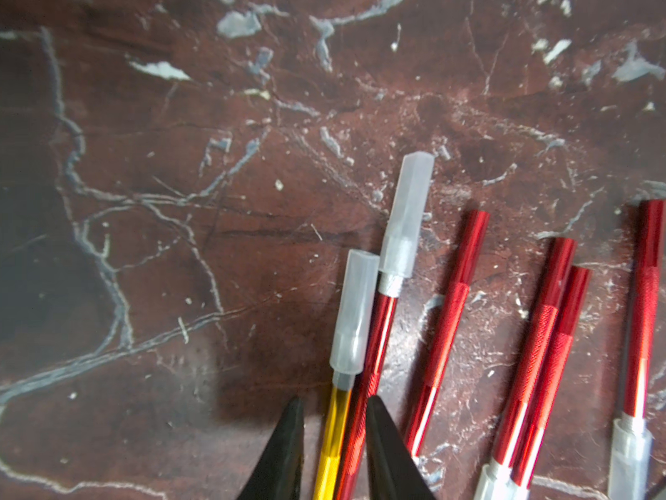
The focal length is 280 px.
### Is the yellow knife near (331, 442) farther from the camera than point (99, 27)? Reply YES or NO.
YES

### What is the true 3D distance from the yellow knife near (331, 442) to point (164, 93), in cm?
13.0cm

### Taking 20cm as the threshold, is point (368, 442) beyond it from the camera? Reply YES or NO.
NO

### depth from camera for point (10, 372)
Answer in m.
0.091m

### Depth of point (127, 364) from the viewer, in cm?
9.7cm

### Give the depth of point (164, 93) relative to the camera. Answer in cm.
8.8cm

